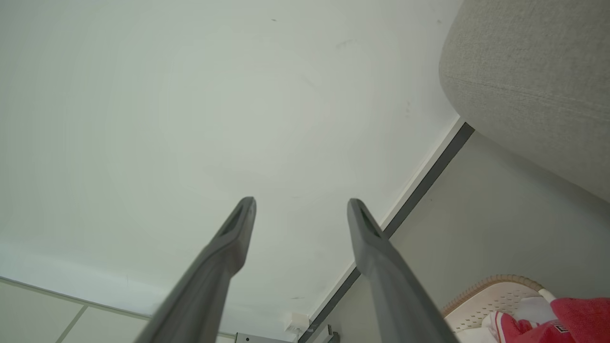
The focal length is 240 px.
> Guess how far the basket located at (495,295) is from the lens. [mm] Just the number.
360
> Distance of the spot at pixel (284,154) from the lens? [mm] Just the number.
653
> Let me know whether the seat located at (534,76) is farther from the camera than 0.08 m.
Yes.
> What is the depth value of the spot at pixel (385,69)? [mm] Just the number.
546
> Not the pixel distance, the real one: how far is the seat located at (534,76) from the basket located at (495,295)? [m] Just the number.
0.332
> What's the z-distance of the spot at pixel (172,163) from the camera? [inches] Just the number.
26.0
